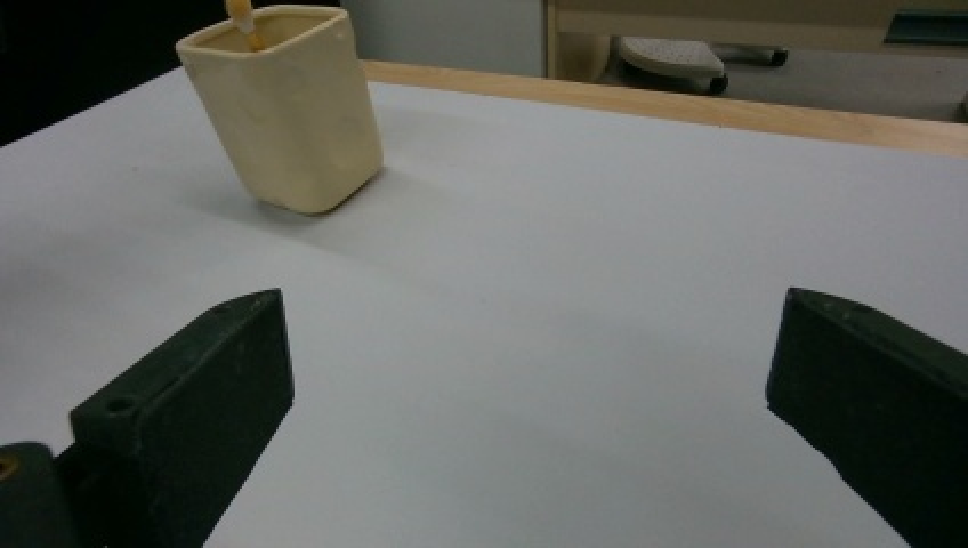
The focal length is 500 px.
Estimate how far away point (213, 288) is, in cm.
28.8
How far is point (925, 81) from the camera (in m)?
1.595
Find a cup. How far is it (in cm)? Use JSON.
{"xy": [284, 94], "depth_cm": 27.2}
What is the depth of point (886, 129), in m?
0.381
